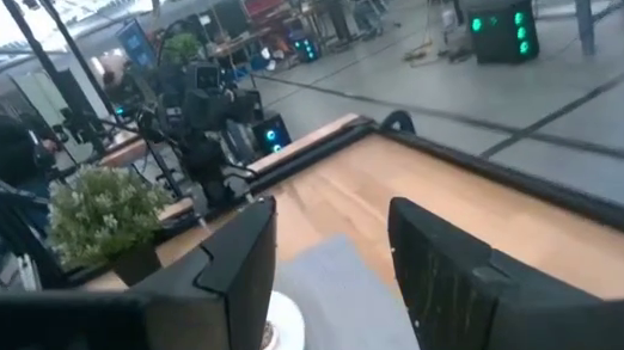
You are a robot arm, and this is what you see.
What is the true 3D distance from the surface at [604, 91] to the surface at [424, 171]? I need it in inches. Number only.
94.3

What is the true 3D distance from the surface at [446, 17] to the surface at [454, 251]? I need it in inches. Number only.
188.2

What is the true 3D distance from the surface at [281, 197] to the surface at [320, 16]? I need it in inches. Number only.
194.6

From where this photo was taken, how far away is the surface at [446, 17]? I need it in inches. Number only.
168.0

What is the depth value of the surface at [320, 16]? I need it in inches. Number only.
204.0

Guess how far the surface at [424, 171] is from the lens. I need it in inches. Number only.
25.4

